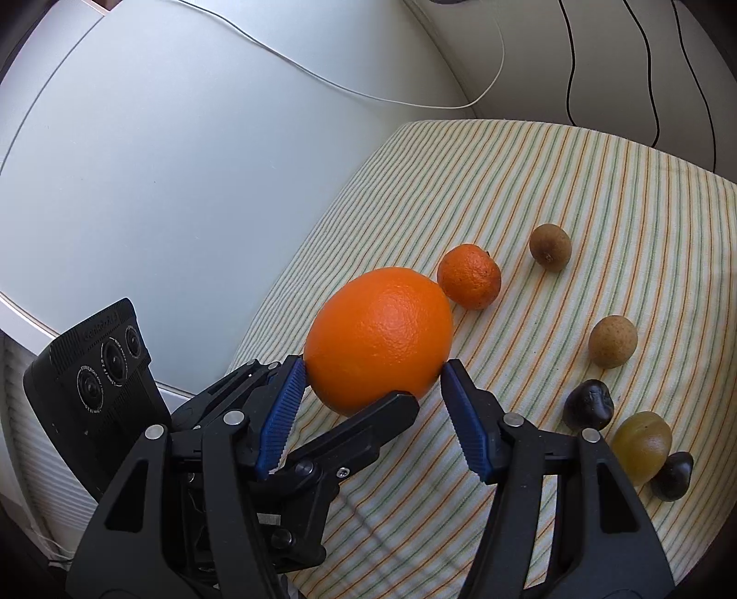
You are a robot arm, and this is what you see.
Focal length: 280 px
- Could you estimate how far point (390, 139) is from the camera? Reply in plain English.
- The estimated depth of point (390, 139) from the camera is 31.3 centimeters.
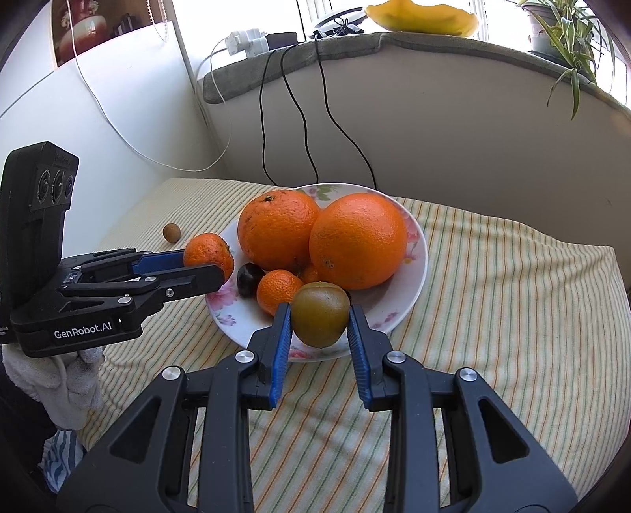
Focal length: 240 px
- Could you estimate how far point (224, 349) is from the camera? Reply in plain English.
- The estimated depth of point (224, 349) from the camera is 17.2 centimeters.
